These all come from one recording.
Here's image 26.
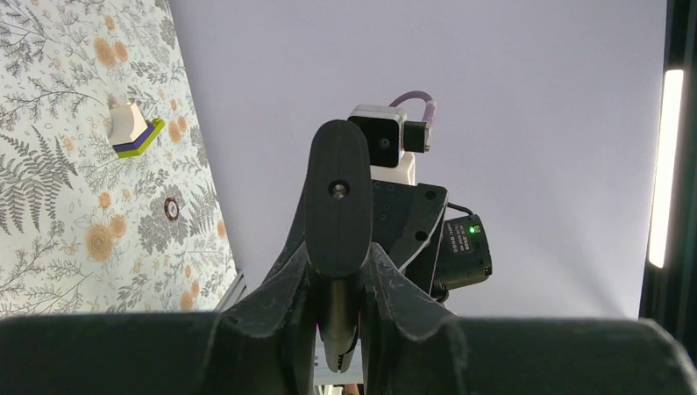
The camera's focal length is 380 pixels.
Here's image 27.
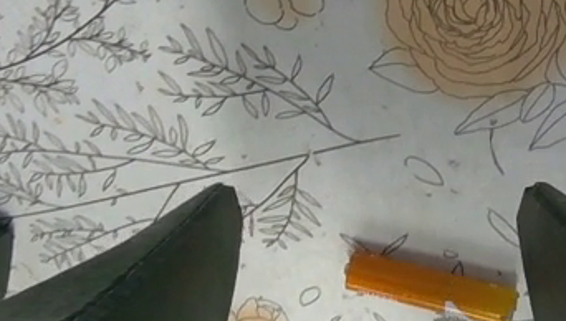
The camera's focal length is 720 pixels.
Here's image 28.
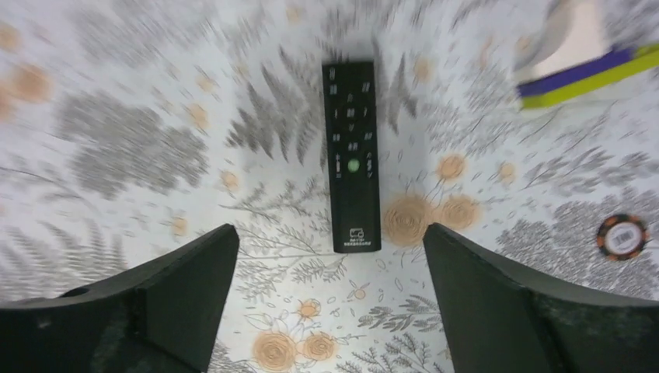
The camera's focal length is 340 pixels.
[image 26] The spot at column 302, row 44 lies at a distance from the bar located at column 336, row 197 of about 75.0 cm.
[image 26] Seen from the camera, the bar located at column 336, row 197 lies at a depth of 8.7 cm.
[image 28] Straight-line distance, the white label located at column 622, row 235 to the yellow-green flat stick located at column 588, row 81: 13.8 cm.
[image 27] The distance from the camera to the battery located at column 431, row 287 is 18.4 cm.
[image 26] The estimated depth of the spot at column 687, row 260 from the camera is 212.4 cm.
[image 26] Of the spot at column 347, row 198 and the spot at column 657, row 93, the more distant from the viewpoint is the spot at column 657, row 93.
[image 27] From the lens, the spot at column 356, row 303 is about 20.0 cm away.
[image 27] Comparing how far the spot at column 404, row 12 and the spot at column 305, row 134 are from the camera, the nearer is the spot at column 404, row 12.
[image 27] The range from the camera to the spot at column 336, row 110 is 17.2 cm.
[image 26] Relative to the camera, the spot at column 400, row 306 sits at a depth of 8.0 cm.
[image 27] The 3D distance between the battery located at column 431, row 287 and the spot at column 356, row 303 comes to 2.5 cm.
